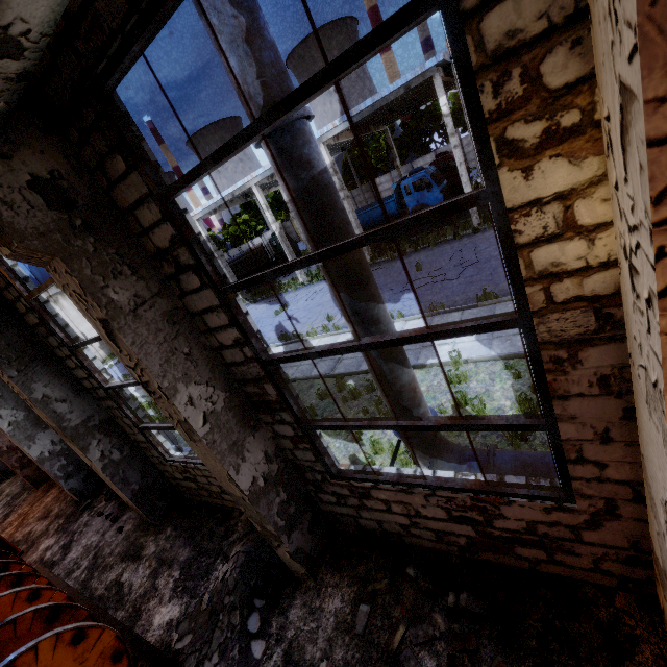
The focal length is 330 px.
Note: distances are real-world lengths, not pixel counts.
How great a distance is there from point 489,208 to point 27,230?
21194mm

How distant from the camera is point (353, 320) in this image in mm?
4336

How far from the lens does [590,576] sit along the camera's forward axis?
363 cm

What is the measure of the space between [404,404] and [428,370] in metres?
4.63

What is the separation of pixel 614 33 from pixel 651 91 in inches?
14.9

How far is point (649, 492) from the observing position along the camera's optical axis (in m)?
2.54

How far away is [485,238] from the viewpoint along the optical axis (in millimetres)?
16562

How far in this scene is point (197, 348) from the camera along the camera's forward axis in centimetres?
408

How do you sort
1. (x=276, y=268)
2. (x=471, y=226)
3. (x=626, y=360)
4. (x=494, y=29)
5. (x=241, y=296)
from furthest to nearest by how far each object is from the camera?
(x=241, y=296)
(x=471, y=226)
(x=276, y=268)
(x=626, y=360)
(x=494, y=29)

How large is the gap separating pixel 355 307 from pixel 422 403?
73.1 inches

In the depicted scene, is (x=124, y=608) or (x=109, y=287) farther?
(x=124, y=608)

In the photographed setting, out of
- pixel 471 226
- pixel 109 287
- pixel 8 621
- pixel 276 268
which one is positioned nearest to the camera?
pixel 276 268

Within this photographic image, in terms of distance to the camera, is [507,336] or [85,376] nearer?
[85,376]

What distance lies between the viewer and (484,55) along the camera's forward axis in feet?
5.80

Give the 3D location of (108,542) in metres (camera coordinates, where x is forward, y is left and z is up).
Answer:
(7.87, 5.30, -4.93)

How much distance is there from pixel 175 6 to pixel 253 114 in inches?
43.6

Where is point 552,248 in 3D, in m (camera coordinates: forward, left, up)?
(2.11, -1.39, 0.54)

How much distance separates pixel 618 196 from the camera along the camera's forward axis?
1.67 metres

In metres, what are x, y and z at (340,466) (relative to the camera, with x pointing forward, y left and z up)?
(4.97, -0.10, -1.98)

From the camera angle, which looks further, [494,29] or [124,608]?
[124,608]

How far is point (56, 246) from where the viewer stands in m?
3.08

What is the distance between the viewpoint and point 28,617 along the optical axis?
440 cm

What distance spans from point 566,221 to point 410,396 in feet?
10.5
